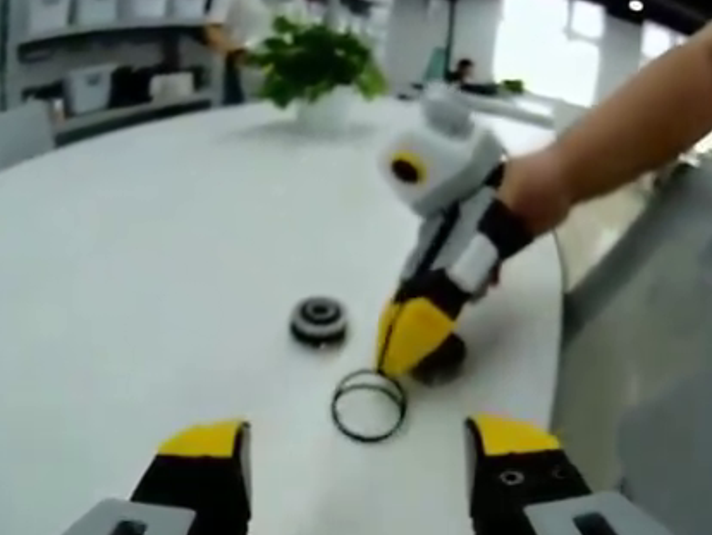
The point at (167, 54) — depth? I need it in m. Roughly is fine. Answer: 2.09 m.
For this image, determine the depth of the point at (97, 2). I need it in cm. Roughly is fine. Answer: 118 cm.
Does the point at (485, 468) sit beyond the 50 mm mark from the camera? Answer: Yes.
